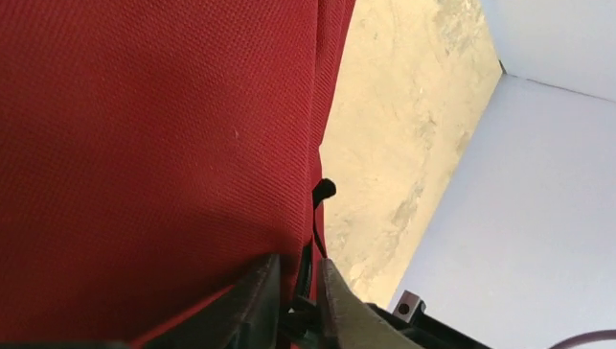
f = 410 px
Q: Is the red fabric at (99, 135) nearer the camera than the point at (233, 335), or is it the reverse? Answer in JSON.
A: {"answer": "point at (233, 335)"}
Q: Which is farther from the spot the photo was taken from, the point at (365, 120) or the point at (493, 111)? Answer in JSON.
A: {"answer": "point at (493, 111)"}
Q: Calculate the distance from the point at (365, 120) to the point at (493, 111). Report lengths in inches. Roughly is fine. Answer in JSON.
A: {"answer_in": 18}
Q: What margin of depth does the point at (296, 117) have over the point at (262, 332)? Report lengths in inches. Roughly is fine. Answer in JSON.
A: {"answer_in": 1}
